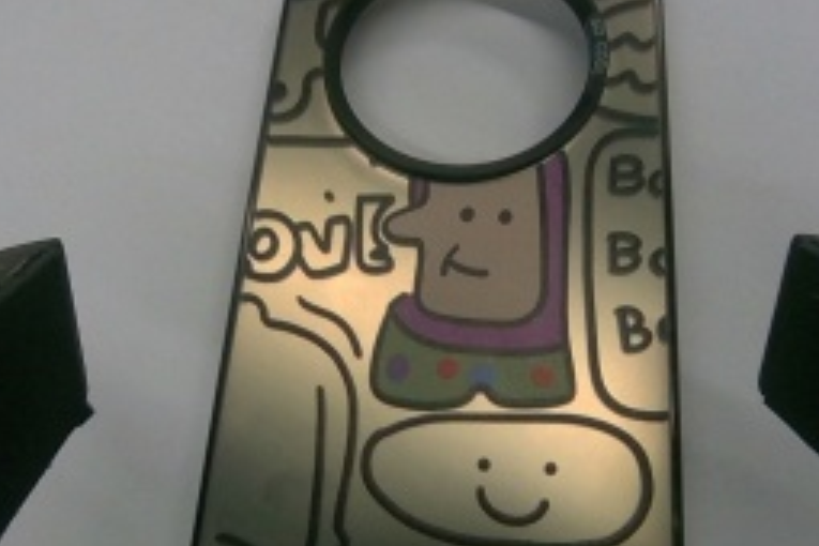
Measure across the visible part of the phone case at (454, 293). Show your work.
Actual span ≈ 7.7 cm
Edges: (236, 293), (669, 293)
Apparent span = 669 - 236 = 433 px
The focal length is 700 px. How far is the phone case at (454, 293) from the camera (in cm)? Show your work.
Distance = focal length × actual span / apparent span = 700 × 7.7 / 433 = 12.4 cm
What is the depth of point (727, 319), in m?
0.126
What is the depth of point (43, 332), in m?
0.079
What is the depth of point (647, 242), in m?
0.124
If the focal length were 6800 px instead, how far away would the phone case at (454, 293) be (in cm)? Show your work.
Distance = focal length × actual span / apparent span = 6800 × 7.7 / 433 = 120.9 cm
